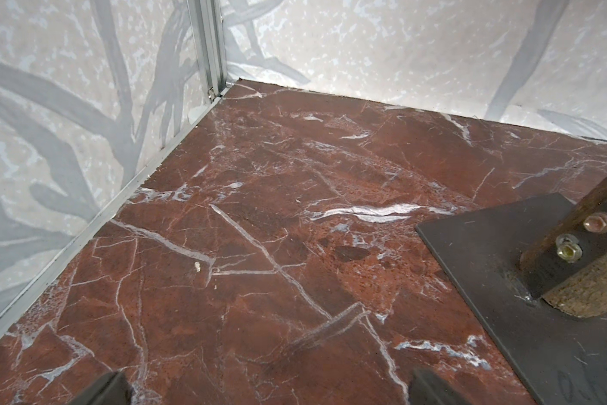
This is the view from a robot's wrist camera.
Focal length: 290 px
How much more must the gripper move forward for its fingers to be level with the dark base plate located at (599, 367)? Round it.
It's 5 cm.
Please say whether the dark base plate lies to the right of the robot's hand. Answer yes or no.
yes
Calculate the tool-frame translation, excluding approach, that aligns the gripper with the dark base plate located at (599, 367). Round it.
Move the gripper 20 cm right and 6 cm down.
